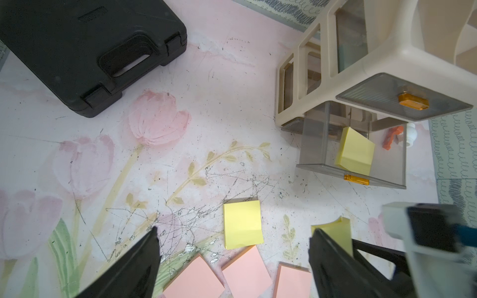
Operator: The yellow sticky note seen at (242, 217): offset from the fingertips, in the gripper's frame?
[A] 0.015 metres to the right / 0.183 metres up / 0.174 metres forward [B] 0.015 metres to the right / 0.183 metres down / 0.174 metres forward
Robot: B
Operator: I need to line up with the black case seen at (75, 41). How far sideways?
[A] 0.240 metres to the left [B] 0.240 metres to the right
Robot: A
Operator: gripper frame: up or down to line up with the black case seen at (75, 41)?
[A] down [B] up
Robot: B
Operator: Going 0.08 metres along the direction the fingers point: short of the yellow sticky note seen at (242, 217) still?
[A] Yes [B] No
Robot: A
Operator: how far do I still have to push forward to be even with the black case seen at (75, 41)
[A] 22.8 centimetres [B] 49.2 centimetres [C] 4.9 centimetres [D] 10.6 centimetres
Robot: A
